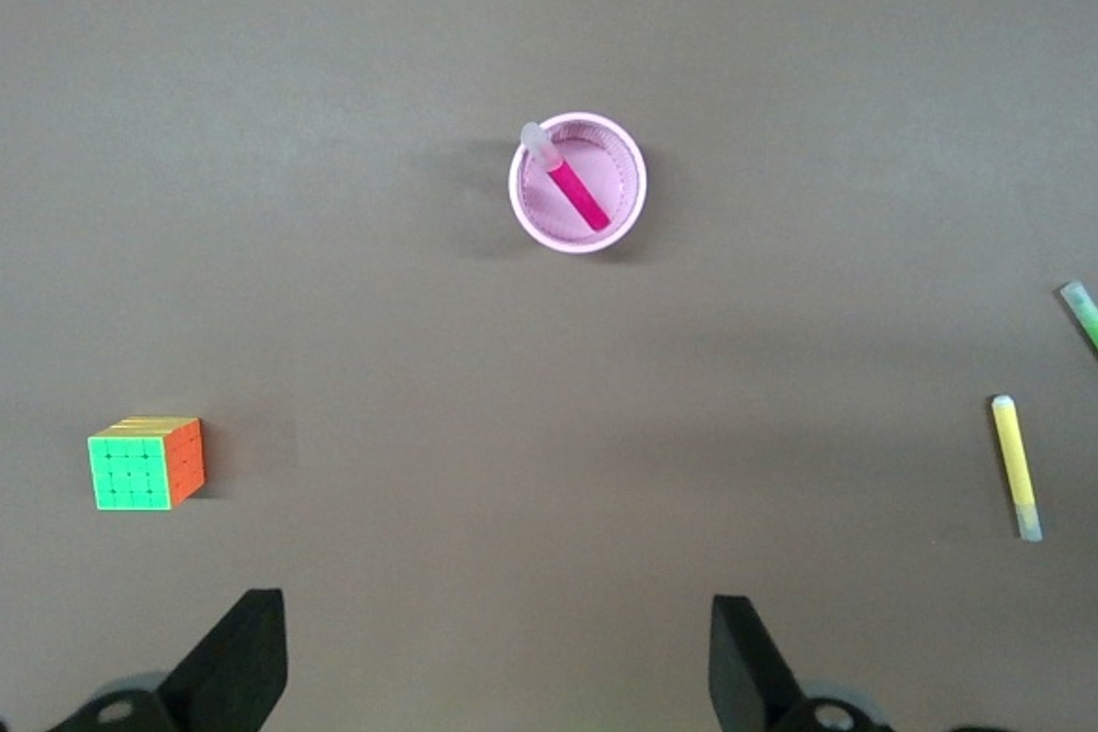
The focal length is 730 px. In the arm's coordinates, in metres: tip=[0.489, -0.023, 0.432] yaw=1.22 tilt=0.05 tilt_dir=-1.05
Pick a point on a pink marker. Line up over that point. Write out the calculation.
Pink marker: pixel (534, 140)
Spot straight below the gripper: (548, 373)
Offset right in the picture ≈ -0.002 m
Offset up in the picture ≈ 0.164 m
Picture right, in the arm's axes = (cos(yaw), sin(yaw)) = (cos(1.22), sin(1.22)) = (0.344, 0.939)
Picture up, in the arm's axes = (-sin(yaw), cos(yaw)) = (-0.939, 0.344)
Move = offset right · picture right + offset up · picture up = -0.002 · (0.344, 0.939) + 0.164 · (-0.939, 0.344) = (-0.155, 0.055) m
Target = tip + move = (0.489, -0.023) + (-0.155, 0.055) = (0.334, 0.032) m
Length of the move = √((-0.155)² + 0.055²) = 0.164 m
Lined up before moving (within 0.02 m)? 0.164 ≥ 0.02, so no
